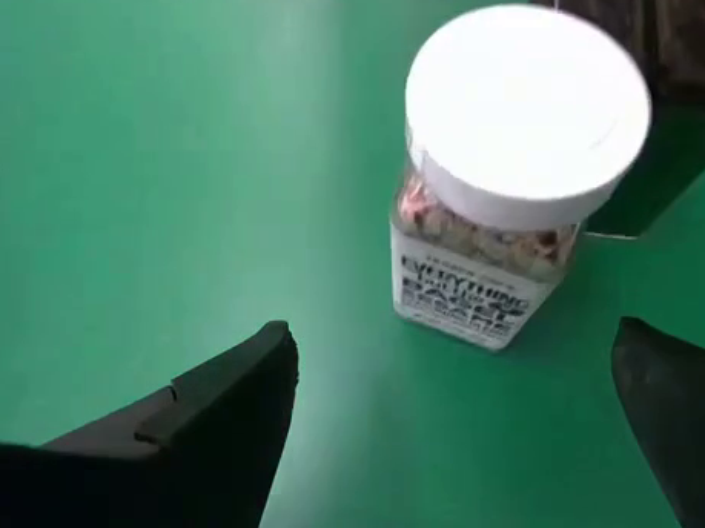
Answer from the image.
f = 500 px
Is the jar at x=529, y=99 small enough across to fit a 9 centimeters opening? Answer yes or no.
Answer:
yes
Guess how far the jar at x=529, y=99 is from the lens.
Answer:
I'd say 9.6 centimeters.
